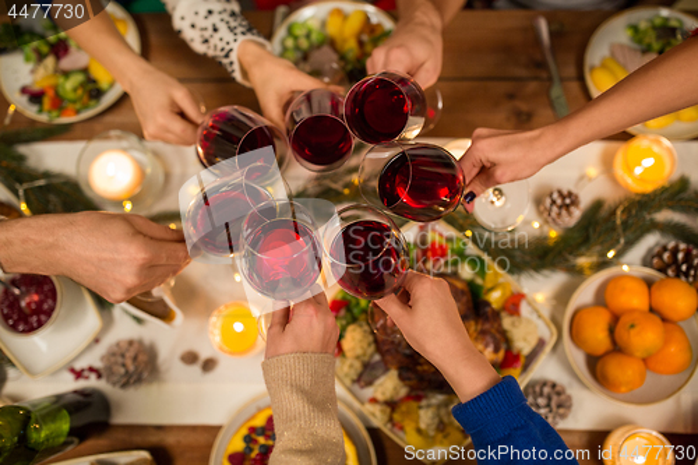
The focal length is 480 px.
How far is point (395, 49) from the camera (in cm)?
82.8
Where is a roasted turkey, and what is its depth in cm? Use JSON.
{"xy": [475, 328], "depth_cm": 83.4}
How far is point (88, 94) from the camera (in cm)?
99.6
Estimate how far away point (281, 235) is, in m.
0.68
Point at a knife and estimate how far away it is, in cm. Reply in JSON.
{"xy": [553, 67], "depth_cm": 97.6}
